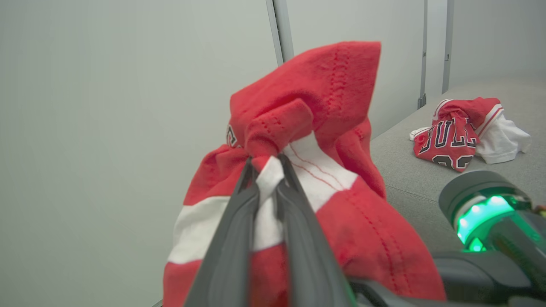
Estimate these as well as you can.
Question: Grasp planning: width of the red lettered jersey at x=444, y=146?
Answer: 4.2 in.

